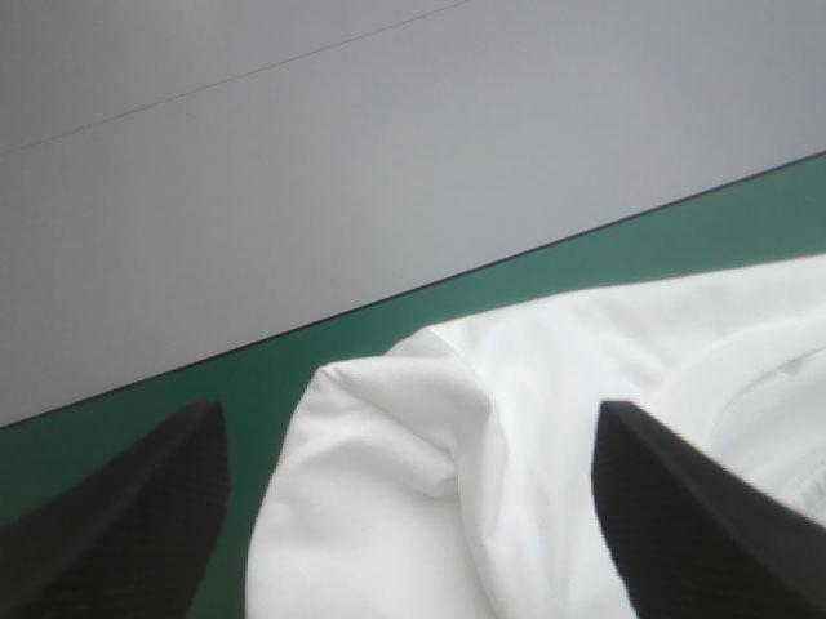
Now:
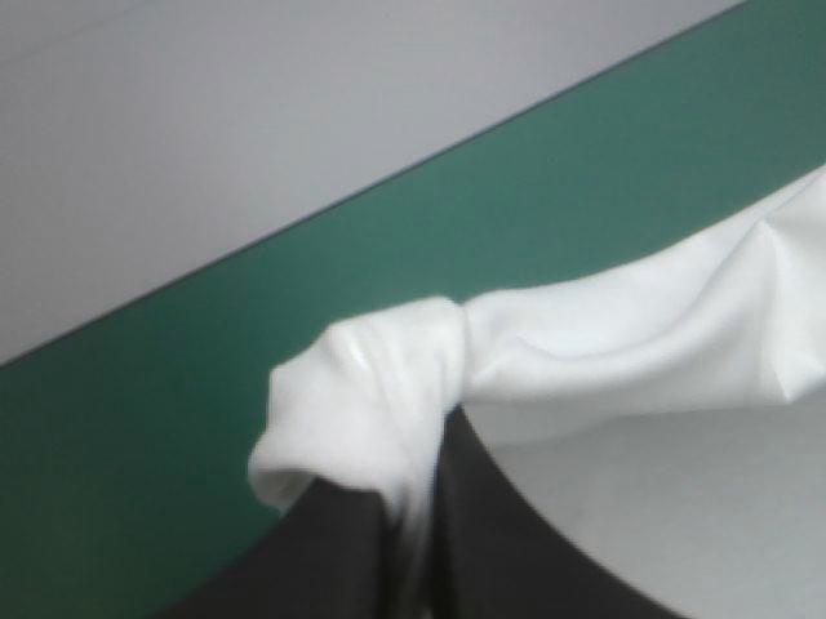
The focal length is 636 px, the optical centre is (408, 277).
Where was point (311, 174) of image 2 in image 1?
[616, 200]
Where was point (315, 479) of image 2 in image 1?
on the gripper
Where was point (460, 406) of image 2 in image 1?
moved
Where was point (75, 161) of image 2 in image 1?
[347, 161]
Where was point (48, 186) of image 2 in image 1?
[319, 181]
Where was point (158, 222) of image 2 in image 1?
[436, 230]
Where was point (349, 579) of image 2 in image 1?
on the gripper
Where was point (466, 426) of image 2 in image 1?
on the gripper
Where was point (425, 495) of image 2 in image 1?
moved
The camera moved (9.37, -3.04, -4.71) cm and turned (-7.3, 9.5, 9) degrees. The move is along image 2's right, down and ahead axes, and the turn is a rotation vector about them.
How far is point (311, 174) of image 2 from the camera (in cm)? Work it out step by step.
Same point in image 1: (616, 200)
Lens distortion: small
Corrected for the turn = (616, 200) rotated by (7.3, -9.5, -9) degrees = (488, 97)
Shift in x = 488 - 311 = 177 px
Pixels from centre = 488 - 408 = 80 px
Depth = (focal length * move right - pixels from centre * move ahead) / shift = (636 * 9.37 - 80 * (-4.71)) / 177 = (5959.32 - (-376.8)) / 177 = 6336.12 / 177 = 35.8 cm
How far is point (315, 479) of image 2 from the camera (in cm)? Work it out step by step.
Same point in image 1: it moves with the camera, so can't triangulate
Estimated depth ≈ 8.8 cm
